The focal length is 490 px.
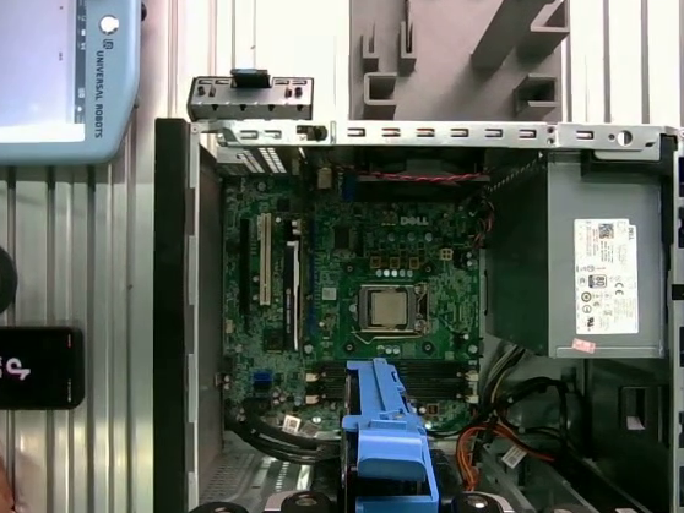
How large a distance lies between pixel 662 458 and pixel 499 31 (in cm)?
35.6

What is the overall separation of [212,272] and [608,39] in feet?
1.498

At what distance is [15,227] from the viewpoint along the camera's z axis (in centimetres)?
48.5

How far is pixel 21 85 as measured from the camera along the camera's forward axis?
46.1cm

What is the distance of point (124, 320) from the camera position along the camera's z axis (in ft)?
1.572

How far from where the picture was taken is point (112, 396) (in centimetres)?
47.5

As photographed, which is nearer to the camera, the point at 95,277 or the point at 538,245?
the point at 538,245

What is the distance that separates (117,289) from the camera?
48.1cm

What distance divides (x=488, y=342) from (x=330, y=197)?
0.208m

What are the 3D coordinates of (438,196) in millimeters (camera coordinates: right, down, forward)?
(76, -47, 385)

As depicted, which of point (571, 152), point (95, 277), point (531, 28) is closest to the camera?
point (571, 152)

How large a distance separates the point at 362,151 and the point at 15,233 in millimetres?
378

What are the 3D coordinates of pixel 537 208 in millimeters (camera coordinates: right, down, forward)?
(138, -34, 340)

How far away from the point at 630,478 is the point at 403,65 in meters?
0.408

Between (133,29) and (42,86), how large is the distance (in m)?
0.101

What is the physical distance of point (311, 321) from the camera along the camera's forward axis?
1.491 ft

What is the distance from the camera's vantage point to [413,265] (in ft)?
1.502

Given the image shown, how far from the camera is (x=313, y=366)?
45.3cm

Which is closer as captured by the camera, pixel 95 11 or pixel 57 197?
pixel 95 11

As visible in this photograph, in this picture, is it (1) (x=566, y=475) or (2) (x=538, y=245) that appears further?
(1) (x=566, y=475)

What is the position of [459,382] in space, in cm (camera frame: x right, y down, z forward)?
(11.1, 11.9, 45.0)

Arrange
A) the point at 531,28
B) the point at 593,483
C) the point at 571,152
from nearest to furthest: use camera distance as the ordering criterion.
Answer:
the point at 571,152 → the point at 593,483 → the point at 531,28

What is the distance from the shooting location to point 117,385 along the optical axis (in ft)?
1.561
